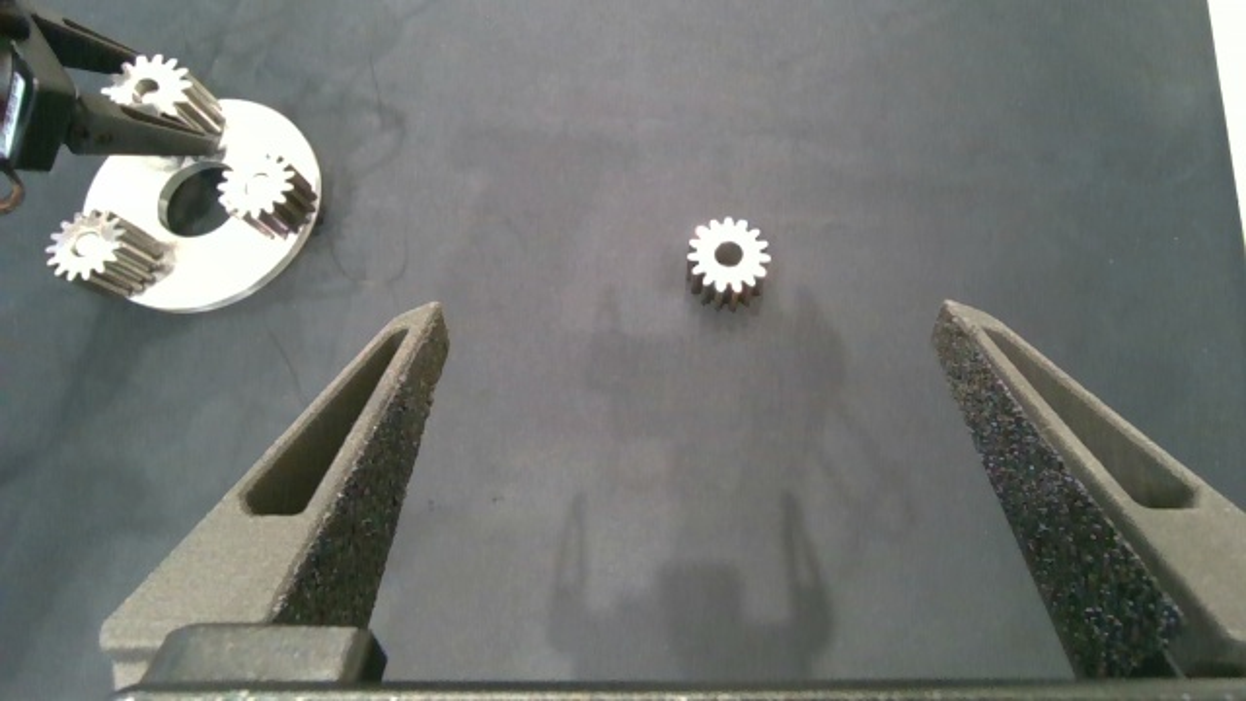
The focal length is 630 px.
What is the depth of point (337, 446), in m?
0.093
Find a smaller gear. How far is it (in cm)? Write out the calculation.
Position in the image: (106, 256)
Opposite edges: (98, 287), (118, 218)
Size in the image = √((118 − 98)² + (287 − 218)²) = 72 px
Actual size ≈ 3.9 cm
Distance = focal length × actual size / size in the image = 630 × 3.9 / 72 = 34.1 cm
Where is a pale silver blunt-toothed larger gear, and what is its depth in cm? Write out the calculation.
Position in the image: (729, 256)
Opposite edges: (720, 306), (735, 220)
Size in the image = √((735 − 720)² + (306 − 220)²) = 87 px
Actual size ≈ 4.5 cm
Distance = focal length × actual size / size in the image = 630 × 4.5 / 87 = 32.6 cm
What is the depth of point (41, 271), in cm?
37.1
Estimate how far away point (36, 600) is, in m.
0.316
